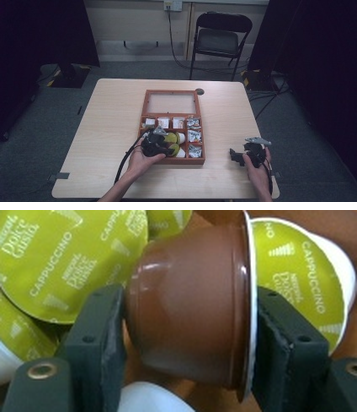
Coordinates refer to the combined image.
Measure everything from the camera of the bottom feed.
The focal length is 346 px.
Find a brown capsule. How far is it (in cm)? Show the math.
Location: (192, 309)
Edge pixels: (124, 305), (256, 305)
Span in pixels = 256 - 124 = 132 px
Real span ≈ 3.2 cm
Distance = focal length · real span / span in pixels = 346 · 3.2 / 132 = 8.4 cm
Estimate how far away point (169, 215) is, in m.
0.13
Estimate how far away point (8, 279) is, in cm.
9.5
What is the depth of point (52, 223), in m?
0.10
